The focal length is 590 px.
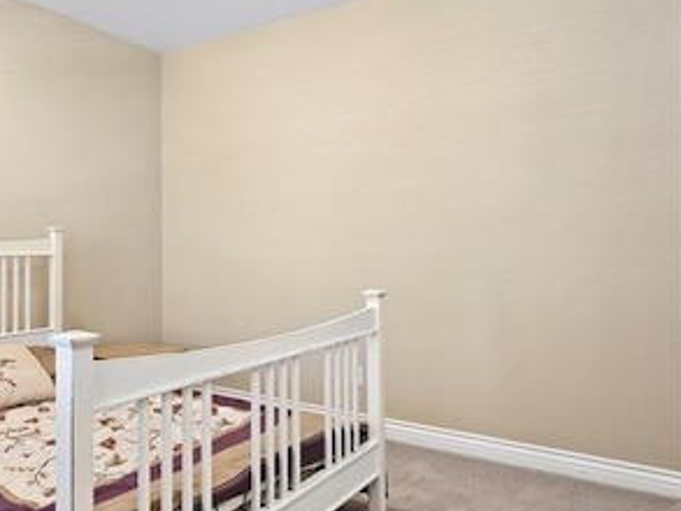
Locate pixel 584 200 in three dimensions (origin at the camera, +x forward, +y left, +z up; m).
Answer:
(2.99, -1.10, 0.26)

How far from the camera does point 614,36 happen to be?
2912mm

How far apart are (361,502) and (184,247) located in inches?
89.7

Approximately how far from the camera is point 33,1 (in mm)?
3172

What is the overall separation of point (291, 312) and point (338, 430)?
1.62 meters

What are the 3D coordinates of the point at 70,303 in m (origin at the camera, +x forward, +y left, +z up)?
(3.51, 1.73, -0.30)

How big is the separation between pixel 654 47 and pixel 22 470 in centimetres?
303

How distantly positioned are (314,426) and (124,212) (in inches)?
93.9

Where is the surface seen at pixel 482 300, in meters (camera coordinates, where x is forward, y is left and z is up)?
(3.22, -0.69, -0.23)

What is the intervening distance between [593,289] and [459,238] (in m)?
0.66

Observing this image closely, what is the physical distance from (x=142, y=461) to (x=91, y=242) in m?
2.69

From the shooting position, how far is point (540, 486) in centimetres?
290

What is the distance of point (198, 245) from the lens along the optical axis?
408 centimetres

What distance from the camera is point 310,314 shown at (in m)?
3.73

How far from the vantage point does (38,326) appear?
10.7 ft

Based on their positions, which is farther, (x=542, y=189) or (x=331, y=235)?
(x=331, y=235)

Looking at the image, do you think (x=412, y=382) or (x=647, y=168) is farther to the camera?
(x=412, y=382)

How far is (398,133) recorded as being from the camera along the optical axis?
3403 mm

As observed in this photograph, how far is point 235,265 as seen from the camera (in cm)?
395

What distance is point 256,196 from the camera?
386 centimetres

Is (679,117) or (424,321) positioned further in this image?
(424,321)
